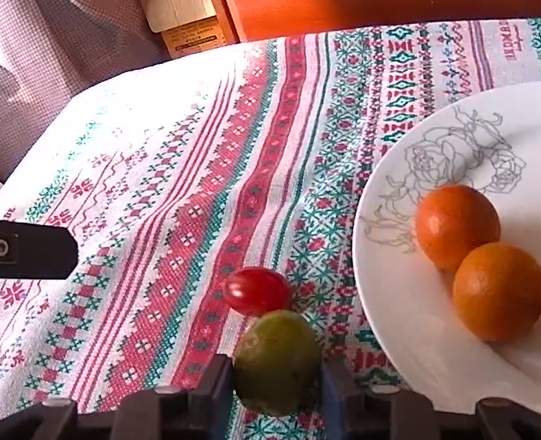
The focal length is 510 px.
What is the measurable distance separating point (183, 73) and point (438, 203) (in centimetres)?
24.0

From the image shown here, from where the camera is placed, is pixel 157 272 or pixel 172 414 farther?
pixel 157 272

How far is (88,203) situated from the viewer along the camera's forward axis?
0.956 feet

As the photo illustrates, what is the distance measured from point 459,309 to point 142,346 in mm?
125

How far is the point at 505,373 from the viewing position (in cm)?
13.9

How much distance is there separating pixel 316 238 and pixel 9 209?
21.6 cm

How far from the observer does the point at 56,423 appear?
0.253 feet

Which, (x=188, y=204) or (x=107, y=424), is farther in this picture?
(x=188, y=204)

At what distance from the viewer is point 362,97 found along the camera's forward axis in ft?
0.94

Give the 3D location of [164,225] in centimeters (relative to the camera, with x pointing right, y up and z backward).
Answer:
(-5.2, -0.2, -24.5)

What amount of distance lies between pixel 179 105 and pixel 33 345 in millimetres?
192

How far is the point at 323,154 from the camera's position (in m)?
0.25

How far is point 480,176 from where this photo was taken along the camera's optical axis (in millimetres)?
209

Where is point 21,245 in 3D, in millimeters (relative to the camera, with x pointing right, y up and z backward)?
(-72, -7, -136)

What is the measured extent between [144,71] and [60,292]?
0.672 feet

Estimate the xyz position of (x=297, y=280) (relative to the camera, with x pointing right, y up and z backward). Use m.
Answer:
(0.011, -0.024, -0.203)

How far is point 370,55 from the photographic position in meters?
0.31

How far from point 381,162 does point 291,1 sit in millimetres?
181

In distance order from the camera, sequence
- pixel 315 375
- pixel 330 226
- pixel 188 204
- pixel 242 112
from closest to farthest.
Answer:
pixel 315 375 < pixel 330 226 < pixel 188 204 < pixel 242 112

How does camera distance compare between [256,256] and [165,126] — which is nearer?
[256,256]

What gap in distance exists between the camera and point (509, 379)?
13.7 cm

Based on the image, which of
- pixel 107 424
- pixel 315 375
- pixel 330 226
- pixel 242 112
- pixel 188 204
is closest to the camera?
pixel 107 424

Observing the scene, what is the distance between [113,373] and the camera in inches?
7.62
